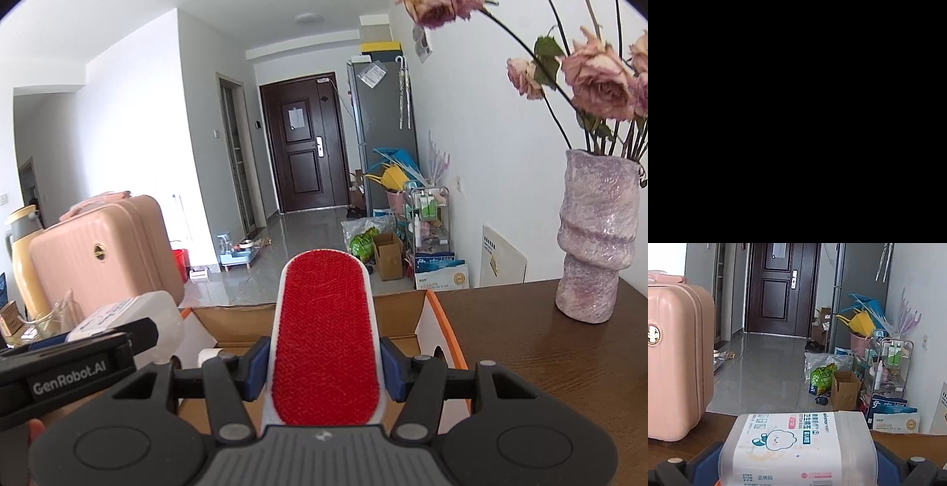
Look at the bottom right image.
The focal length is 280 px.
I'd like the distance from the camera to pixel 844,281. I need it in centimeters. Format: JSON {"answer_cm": 280.9}
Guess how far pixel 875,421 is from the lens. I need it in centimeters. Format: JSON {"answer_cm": 158.0}
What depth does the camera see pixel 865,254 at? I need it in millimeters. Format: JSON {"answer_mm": 2691}
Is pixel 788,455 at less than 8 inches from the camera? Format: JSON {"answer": true}
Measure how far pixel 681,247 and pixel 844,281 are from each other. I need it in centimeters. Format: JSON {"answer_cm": 169.0}
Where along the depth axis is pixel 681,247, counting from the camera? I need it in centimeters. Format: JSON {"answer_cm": 232.2}
